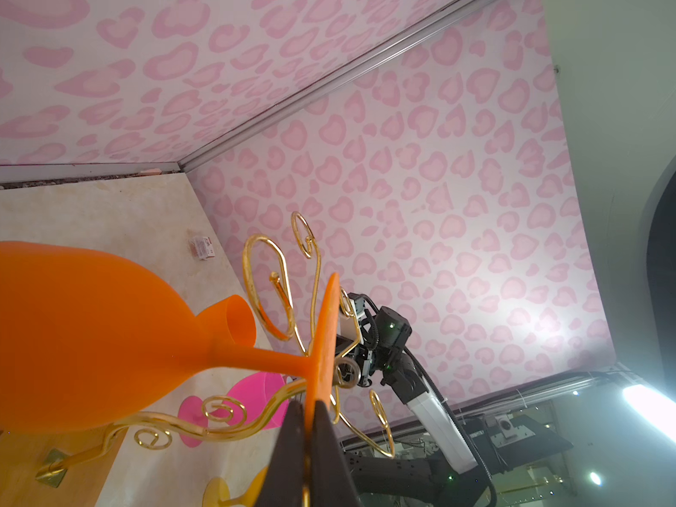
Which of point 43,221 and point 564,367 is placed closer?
point 43,221

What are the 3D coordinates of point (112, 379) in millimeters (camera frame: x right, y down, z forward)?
(-88, 46, 102)

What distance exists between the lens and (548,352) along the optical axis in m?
0.955

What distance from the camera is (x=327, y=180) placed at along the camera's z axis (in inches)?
31.62

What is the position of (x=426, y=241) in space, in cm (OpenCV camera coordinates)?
(24.8, -3.3, 86.2)

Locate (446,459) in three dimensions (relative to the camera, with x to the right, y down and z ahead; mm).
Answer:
(224, 407, 637)

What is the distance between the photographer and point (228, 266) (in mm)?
785

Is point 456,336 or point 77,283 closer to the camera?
point 77,283

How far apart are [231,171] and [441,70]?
0.592 metres

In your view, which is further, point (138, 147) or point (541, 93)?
point (541, 93)

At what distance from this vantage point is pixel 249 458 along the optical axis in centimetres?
58.7

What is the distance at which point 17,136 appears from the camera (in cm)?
29.6

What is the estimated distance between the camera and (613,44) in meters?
1.790

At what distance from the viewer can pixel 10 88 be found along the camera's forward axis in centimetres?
23.4

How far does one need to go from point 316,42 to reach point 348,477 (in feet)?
1.968

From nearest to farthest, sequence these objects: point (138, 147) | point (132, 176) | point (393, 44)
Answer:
1. point (138, 147)
2. point (132, 176)
3. point (393, 44)

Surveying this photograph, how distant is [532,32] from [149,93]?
2.717 ft

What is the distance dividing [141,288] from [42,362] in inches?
1.59

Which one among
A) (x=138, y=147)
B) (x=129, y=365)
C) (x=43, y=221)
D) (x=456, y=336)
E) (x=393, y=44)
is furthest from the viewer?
(x=456, y=336)

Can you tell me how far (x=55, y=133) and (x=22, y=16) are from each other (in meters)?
0.196

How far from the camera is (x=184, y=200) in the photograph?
0.676 metres

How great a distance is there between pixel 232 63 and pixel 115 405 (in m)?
0.460

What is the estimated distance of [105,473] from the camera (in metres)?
0.296
